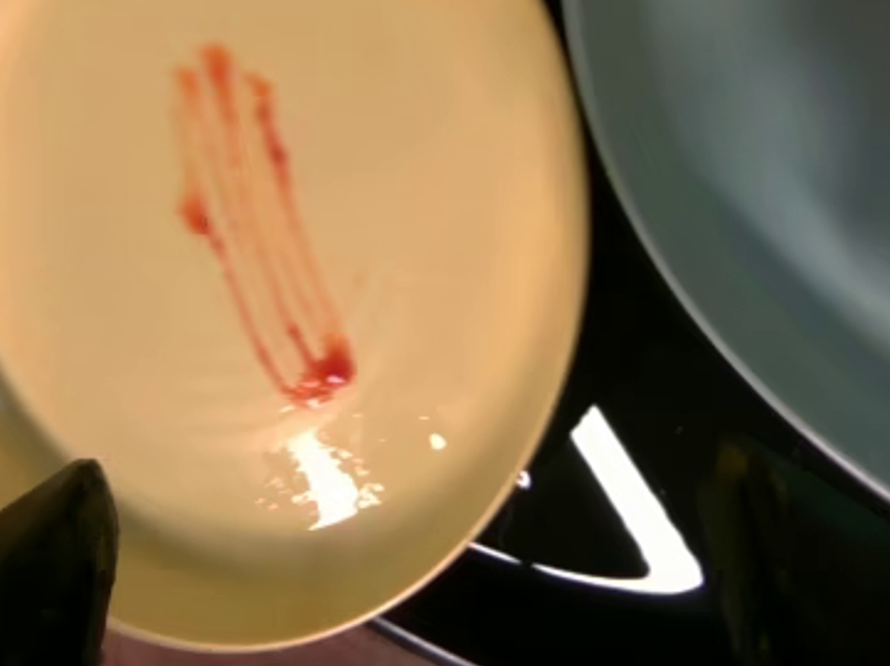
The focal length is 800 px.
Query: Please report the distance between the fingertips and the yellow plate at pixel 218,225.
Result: It measures 10.7 centimetres.
